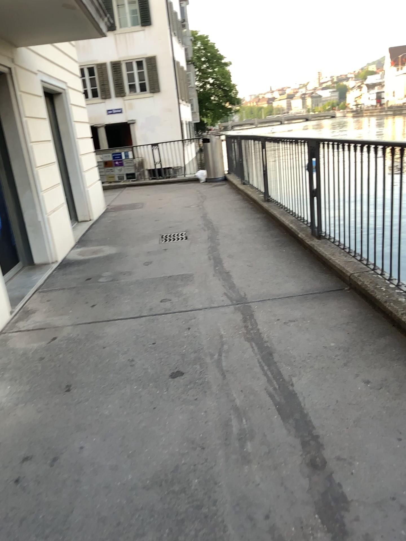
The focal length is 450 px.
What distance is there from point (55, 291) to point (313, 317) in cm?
247

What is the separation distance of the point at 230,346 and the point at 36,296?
222cm

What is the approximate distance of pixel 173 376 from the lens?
2.64 metres

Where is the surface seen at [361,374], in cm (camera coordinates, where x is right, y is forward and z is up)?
(86, 244, -57)

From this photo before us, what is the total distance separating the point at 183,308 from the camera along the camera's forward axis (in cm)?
362

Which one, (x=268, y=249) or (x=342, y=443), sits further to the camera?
(x=268, y=249)

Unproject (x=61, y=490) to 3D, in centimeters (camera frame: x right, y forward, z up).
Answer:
(-59, 188, -92)

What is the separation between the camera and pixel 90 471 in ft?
6.46

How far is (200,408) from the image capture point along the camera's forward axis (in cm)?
232

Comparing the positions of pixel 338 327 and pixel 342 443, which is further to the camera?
pixel 338 327

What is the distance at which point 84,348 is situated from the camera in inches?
122

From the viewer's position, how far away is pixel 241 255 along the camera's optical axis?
188 inches

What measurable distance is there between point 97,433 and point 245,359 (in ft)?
3.20

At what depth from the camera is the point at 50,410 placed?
2439mm

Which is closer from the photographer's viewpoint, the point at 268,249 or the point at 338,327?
the point at 338,327

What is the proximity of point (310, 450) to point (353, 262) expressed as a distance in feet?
6.72

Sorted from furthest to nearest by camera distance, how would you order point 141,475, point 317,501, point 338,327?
point 338,327, point 141,475, point 317,501

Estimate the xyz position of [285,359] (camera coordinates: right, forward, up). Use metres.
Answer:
(0.49, 2.68, -0.54)

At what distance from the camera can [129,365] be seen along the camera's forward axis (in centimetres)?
281

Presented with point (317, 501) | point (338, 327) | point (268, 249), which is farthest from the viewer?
point (268, 249)

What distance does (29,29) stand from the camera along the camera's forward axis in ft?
14.4

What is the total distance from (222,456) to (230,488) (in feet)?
0.60

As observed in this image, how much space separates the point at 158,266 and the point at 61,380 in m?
2.19
